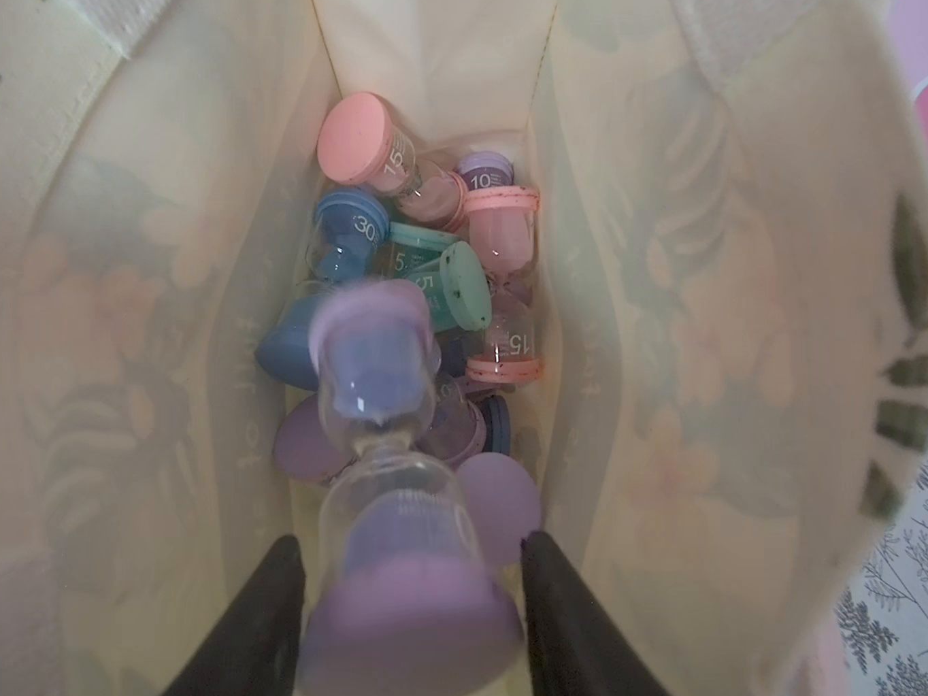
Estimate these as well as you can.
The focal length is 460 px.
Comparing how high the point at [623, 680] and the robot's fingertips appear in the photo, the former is lower.
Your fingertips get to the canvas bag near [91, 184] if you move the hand 7.4 cm left, 6.4 cm up and 4.3 cm forward.
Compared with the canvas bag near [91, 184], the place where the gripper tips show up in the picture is lower.
